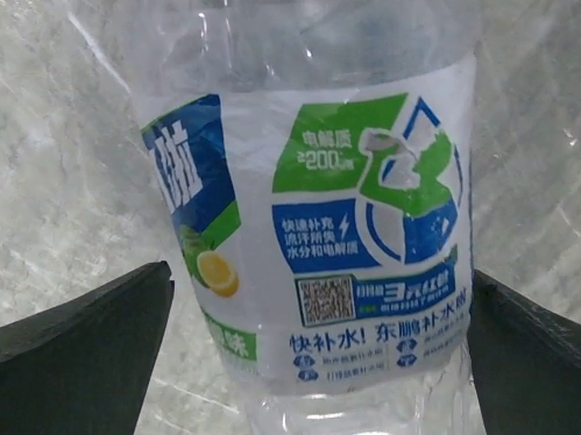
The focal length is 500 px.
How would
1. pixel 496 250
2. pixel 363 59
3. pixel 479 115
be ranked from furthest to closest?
pixel 496 250, pixel 479 115, pixel 363 59

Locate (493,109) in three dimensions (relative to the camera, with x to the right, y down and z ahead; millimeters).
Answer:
(61, -32, 145)

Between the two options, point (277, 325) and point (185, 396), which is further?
point (185, 396)

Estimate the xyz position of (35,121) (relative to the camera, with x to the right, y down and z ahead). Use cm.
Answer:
(-7.4, -2.8, 15.3)

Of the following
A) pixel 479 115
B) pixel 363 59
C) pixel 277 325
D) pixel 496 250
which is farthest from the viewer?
pixel 496 250

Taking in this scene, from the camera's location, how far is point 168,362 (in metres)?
0.203

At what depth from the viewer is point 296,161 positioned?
0.085 metres

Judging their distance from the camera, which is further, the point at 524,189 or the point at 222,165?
the point at 524,189

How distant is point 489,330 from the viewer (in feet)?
0.399

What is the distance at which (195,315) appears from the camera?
0.190 meters

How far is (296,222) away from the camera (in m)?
0.090

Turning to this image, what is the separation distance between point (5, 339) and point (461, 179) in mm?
87

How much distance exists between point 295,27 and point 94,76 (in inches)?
3.38

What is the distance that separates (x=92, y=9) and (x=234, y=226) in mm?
82

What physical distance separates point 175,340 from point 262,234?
0.393ft

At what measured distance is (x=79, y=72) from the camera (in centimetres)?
14.5

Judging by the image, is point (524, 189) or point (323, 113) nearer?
point (323, 113)

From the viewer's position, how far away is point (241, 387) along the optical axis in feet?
0.388

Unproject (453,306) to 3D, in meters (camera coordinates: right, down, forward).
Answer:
(0.035, 0.019, 0.105)

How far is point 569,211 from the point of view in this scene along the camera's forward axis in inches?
6.36

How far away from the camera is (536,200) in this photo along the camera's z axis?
160mm

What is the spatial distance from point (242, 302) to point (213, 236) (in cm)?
1.5
